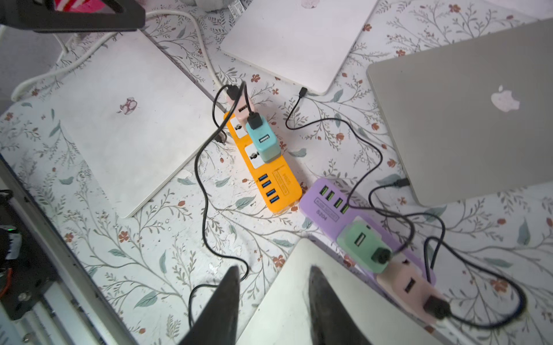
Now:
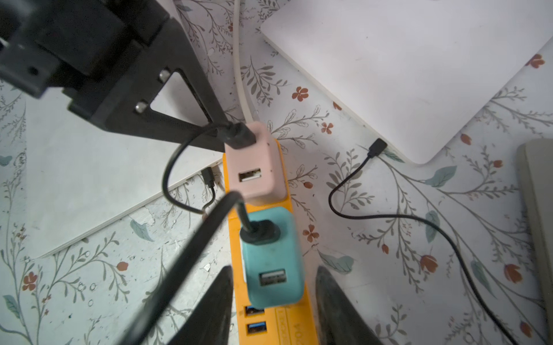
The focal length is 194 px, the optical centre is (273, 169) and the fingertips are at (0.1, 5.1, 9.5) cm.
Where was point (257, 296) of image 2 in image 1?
[259, 146]
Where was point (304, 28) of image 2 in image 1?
[246, 40]
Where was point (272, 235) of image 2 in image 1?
[258, 124]
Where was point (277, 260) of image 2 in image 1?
[264, 132]
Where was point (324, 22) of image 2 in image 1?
[257, 33]
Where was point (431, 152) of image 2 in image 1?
[327, 84]
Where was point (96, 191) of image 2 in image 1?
[149, 167]
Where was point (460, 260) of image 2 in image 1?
[352, 129]
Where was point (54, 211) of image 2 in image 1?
[126, 188]
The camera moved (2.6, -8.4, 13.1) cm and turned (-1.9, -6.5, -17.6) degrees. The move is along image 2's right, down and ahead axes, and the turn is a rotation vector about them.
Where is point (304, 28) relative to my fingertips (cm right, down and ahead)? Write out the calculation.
In image 1: (246, 40)
Lens distortion: small
Corrected for the turn = (246, 40) rotated by (1.9, 6.5, 17.6) degrees = (310, 31)
Parallax in x = 310 − 304 = 6 px, too small to triangulate
Depth ≈ 20.9 cm
Right of the camera ≈ 3.3 cm
Down from the camera ≈ -14.3 cm
Offset = (right, down, depth) − fingertips = (3.3, -14.3, 20.9) − (0.1, 5.1, 9.5) = (3.2, -19.4, 11.4) cm
Between the fingers? no
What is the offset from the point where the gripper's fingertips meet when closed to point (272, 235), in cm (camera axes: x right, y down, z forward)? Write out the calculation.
In image 1: (258, 124)
Lens distortion: small, but non-square pixels can throw off triangulation
Depth ≈ 9.0 cm
Right of the camera ≈ -0.1 cm
Down from the camera ≈ 2.9 cm
Offset = (right, down, depth) − fingertips = (-0.1, 2.9, 9.0) − (0.1, 5.1, 9.5) = (-0.2, -2.2, -0.5) cm
Between the fingers? no
